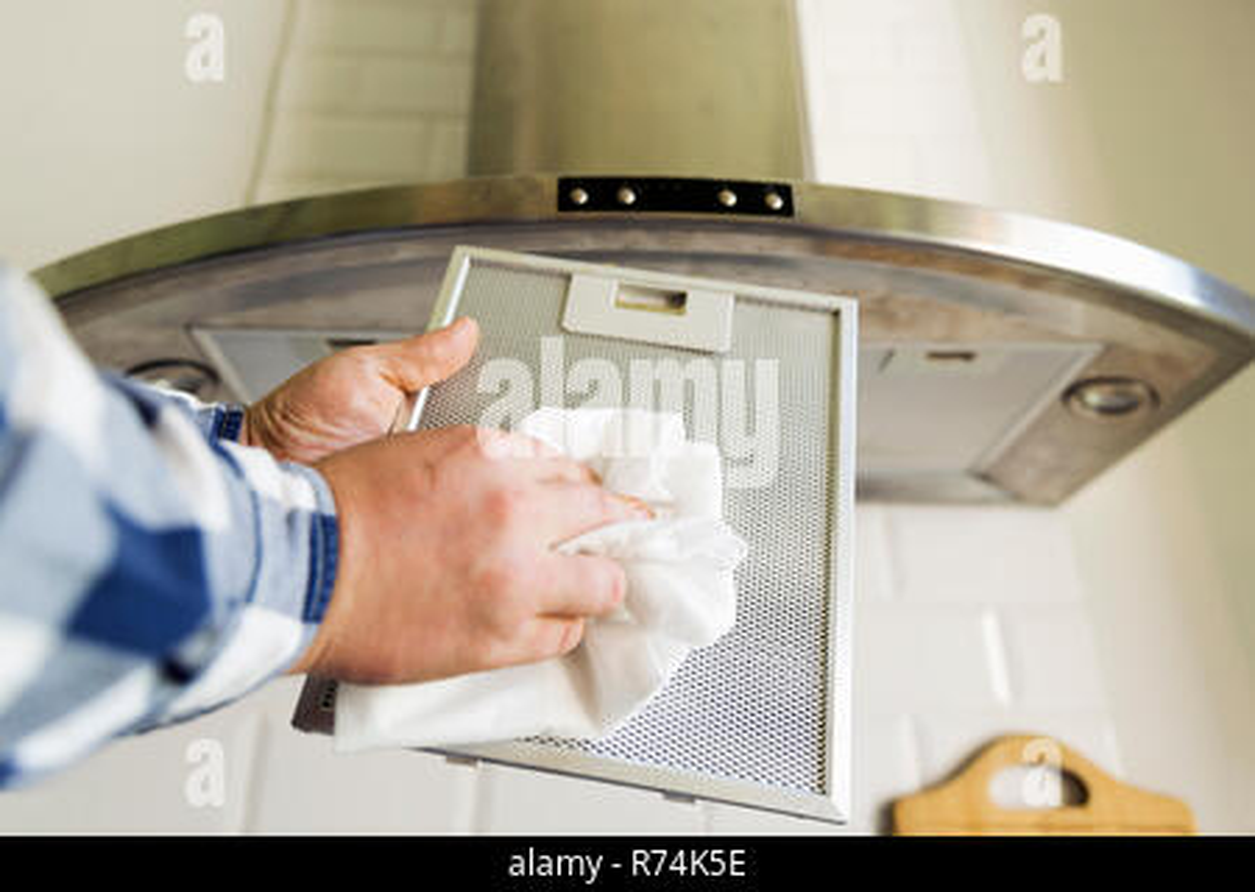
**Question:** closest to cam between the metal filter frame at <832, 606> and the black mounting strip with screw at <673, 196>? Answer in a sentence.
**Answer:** The metal filter frame is nearer.

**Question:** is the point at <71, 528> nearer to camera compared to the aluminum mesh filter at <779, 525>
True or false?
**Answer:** True

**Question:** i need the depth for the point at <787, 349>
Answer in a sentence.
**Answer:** It's roughly 63.3 cm from the lens.

